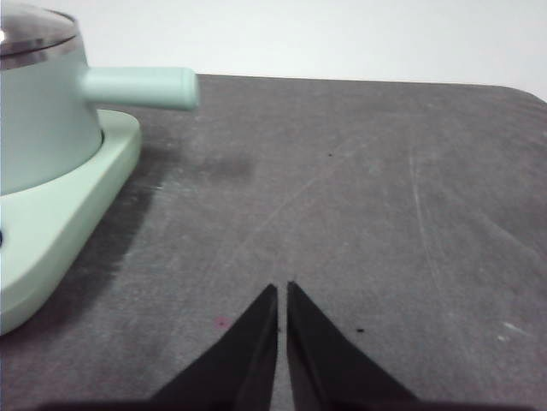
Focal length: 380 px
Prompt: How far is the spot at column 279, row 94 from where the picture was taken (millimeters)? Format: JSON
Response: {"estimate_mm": 615}

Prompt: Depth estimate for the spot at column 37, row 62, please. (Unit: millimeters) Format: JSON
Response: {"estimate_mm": 242}

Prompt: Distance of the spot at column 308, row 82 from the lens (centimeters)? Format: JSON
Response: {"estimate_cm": 67.3}

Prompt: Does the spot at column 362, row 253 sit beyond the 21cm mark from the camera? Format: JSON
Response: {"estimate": true}

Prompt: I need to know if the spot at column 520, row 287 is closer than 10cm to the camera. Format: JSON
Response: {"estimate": false}

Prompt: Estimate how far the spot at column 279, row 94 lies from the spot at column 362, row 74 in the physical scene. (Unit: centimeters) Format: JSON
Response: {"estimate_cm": 17.5}

